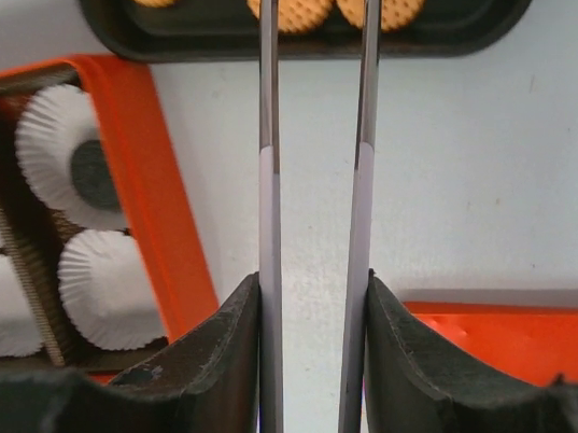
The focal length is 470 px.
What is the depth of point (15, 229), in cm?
29.7
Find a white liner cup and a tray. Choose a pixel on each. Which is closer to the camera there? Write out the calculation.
White liner cup: pixel (104, 284), depth ~ 33.7 cm
Tray: pixel (202, 29), depth ~ 26.9 cm
Comparison: 26.9 < 33.7
Closer: tray
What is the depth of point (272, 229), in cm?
13.2
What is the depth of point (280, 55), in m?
0.243
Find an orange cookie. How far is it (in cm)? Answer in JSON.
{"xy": [304, 8], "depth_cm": 24.5}
